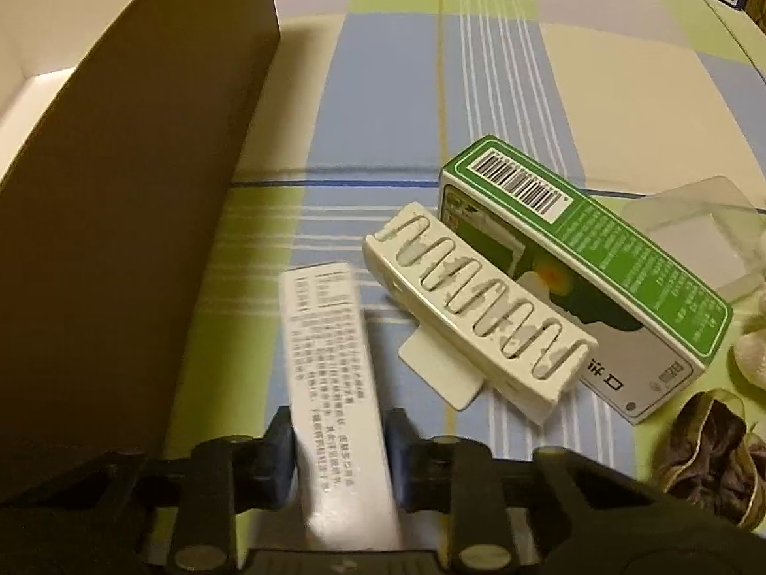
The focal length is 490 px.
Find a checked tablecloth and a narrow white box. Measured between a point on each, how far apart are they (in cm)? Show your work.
Checked tablecloth: at (494, 80), depth ≈ 25.0 cm
Narrow white box: at (334, 369), depth ≈ 13.5 cm
Offset in the image plane ≈ 16.9 cm
Depth offset = 25.0 - 13.5 = 11.5 cm
Straight-line distance = sqrt(offset in the image plane^2 + depth offset^2) = sqrt(16.9^2 + 11.5^2) = 20.4 cm
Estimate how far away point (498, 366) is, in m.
0.127
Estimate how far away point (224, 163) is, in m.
0.214
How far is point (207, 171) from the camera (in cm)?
19.5
